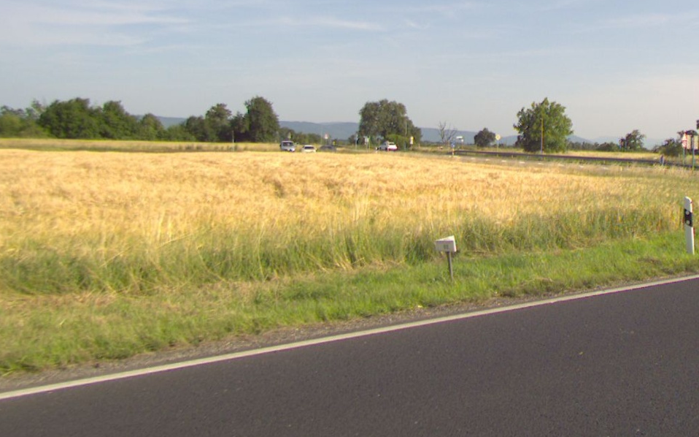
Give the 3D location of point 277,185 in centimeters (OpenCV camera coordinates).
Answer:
(-219, -100, 2356)

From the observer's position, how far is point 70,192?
1776 centimetres

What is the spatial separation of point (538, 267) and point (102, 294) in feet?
17.5

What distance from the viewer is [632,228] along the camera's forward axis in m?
14.7

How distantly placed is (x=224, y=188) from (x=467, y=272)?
11074 mm

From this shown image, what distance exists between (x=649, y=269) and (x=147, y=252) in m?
6.48

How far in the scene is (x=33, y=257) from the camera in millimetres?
9501

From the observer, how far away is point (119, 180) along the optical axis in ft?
66.1

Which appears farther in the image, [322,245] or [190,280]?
[322,245]

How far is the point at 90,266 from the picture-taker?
934 centimetres

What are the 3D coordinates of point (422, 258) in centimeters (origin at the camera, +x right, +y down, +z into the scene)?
(119, 61, 1164)

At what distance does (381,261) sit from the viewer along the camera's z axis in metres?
11.0

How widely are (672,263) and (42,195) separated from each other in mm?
13549

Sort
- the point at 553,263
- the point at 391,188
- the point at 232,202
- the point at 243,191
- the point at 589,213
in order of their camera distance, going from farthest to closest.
the point at 391,188, the point at 243,191, the point at 232,202, the point at 589,213, the point at 553,263

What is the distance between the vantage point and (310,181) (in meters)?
23.0

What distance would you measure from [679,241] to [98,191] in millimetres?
12738

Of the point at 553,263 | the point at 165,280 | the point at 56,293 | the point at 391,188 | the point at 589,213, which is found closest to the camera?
the point at 56,293

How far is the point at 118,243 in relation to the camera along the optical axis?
1076cm

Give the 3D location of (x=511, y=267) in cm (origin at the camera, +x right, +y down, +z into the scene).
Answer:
(224, 66, 982)

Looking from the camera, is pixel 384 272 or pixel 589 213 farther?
pixel 589 213

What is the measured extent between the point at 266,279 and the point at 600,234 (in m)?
7.16

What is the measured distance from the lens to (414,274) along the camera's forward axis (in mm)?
9328

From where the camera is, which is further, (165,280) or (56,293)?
(165,280)
